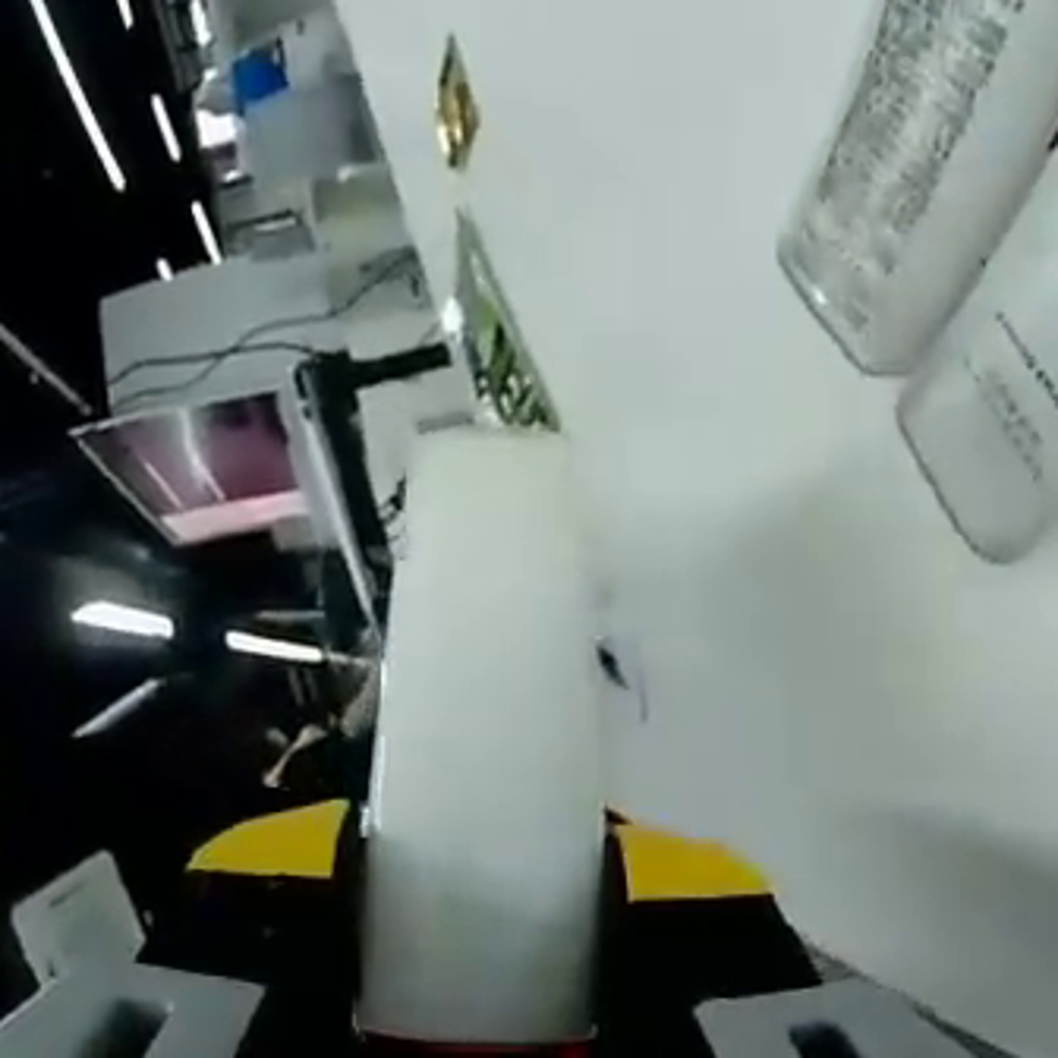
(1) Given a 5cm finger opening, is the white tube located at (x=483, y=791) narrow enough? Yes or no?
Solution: Yes
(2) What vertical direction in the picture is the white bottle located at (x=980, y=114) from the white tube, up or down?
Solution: Up
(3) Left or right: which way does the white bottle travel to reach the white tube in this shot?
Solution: Left
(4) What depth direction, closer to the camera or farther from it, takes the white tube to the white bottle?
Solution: Closer
